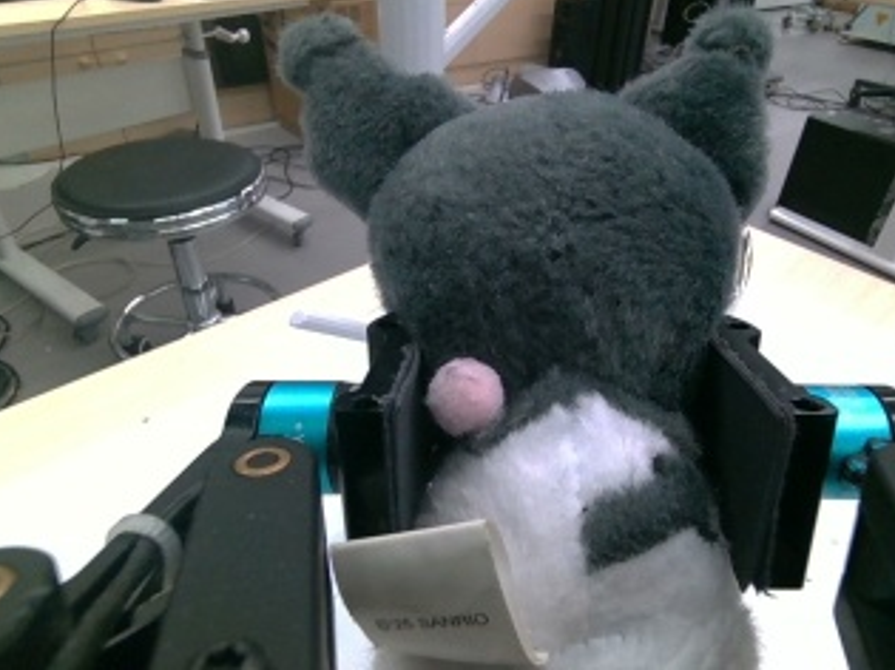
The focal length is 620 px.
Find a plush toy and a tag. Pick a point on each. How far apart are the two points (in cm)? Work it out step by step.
Plush toy: pixel (552, 205), depth ≈ 8.0 cm
Tag: pixel (419, 577), depth ≈ 6.8 cm
Gap across the image ≈ 4.6 cm
Depth gap = 8.0 − 6.8 = 1.2 cm
Distance = √(gap across the image² + depth gap²) = √(4.6² + 1.2²) = 4.8 cm
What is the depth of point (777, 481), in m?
0.074
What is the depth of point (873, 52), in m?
3.997
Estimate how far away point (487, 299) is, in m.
0.082
